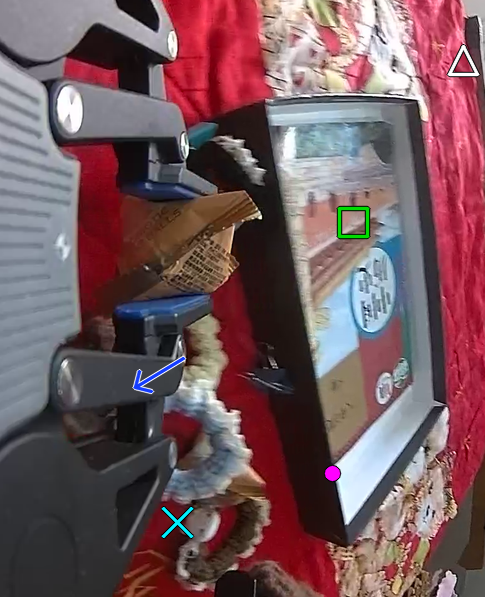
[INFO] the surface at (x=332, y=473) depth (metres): 0.291
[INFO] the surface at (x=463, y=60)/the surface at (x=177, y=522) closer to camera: surface at (x=177, y=522)
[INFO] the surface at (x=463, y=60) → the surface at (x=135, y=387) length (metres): 0.662
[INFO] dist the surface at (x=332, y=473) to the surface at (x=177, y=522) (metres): 0.108
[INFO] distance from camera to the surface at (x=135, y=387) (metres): 0.087
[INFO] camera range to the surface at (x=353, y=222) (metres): 0.355
